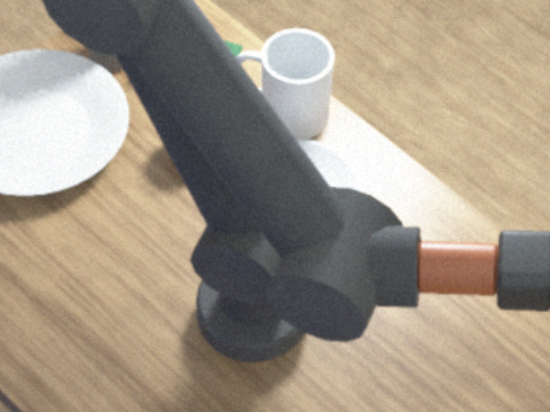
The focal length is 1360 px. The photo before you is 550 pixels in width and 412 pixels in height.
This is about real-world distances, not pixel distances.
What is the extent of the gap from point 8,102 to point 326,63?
14.81 inches

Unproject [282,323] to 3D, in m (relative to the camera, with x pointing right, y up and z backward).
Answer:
(0.008, -0.121, -1.410)

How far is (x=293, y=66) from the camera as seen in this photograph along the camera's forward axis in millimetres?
1605

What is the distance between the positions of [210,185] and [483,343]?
382 millimetres

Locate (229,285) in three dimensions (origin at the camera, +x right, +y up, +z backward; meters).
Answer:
(-0.044, -0.077, -1.327)

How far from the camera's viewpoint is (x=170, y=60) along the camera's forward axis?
1.091 m

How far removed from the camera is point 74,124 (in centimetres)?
159.8

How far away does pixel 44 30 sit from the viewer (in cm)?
265.5

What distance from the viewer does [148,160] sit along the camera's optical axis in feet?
5.166

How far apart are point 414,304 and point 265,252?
0.628ft

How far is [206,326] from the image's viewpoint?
4.628 feet

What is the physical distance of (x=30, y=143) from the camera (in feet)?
5.188

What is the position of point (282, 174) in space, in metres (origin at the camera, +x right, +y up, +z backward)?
(0.006, 0.026, -1.115)

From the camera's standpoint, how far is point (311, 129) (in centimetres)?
158.4

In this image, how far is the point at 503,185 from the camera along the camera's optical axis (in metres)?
2.454
